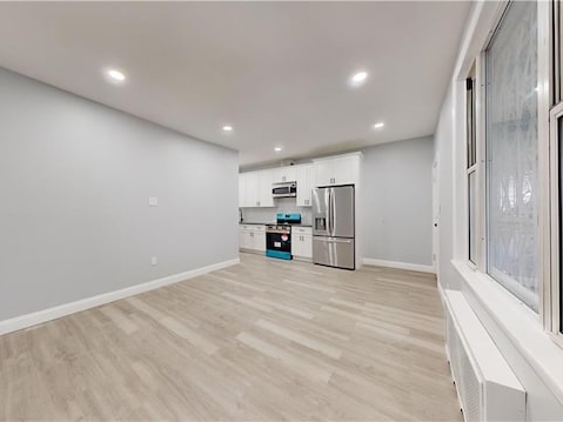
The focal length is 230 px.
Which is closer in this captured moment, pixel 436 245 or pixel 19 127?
pixel 19 127

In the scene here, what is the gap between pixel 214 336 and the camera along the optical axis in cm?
205

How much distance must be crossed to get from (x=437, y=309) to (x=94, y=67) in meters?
4.45

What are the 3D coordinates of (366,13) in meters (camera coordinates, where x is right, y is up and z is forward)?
(0.57, 1.39, 1.65)

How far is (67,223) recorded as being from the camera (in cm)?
236

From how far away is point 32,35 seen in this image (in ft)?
5.27

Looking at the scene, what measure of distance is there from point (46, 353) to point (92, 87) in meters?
2.63

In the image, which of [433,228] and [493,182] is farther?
[433,228]

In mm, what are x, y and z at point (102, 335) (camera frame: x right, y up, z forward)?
(-1706, -1175, 1968)

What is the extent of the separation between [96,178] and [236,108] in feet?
6.54

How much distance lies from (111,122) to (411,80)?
3635mm

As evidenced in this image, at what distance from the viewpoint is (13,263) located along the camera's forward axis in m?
1.97

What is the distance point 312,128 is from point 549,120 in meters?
3.15

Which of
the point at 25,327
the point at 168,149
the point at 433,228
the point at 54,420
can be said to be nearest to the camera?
the point at 54,420

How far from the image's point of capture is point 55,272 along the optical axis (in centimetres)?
225

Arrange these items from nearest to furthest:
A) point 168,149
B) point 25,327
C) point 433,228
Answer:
point 25,327
point 168,149
point 433,228

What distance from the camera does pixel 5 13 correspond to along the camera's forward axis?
55.4 inches

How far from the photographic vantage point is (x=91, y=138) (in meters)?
2.57

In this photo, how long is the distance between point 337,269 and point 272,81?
11.6ft

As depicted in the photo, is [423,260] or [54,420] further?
[423,260]

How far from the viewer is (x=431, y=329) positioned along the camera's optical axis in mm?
2322

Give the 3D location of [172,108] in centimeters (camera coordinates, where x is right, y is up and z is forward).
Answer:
(-148, 136, 285)

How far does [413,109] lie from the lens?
3.27 metres
